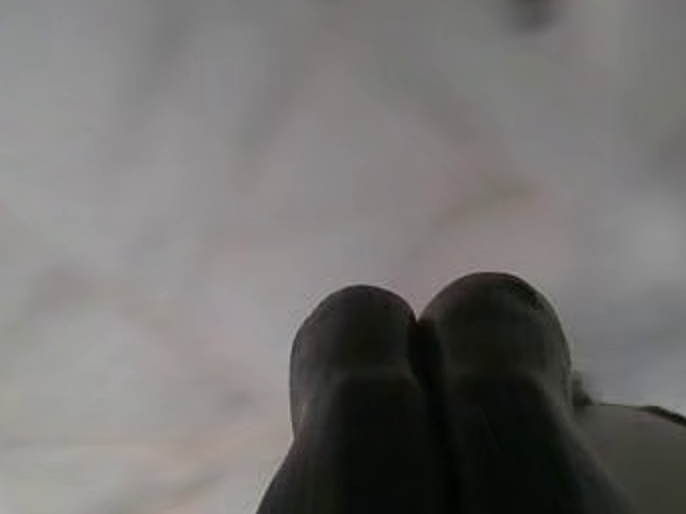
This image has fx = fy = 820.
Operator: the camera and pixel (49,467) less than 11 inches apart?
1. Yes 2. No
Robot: 2.
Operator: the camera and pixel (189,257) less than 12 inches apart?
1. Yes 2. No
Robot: 2.
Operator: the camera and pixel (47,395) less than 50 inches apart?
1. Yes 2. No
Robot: 1.
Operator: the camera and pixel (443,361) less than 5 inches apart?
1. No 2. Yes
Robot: 2.
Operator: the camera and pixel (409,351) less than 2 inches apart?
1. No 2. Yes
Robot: 1.
